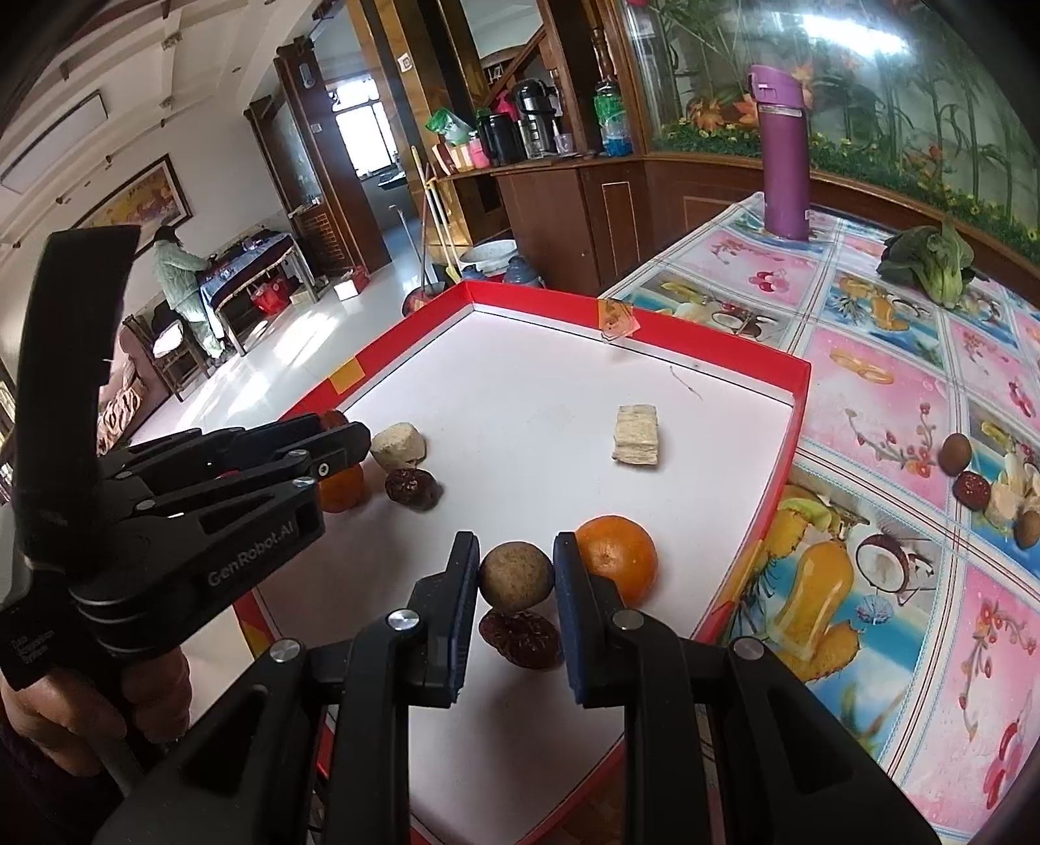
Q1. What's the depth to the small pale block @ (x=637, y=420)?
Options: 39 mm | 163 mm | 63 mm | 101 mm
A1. 163 mm

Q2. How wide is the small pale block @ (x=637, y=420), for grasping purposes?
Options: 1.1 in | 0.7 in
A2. 0.7 in

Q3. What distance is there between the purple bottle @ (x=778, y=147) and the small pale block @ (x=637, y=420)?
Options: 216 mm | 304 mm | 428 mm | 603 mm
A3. 428 mm

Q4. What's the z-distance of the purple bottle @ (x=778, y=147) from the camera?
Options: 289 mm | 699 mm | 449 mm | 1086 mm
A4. 289 mm

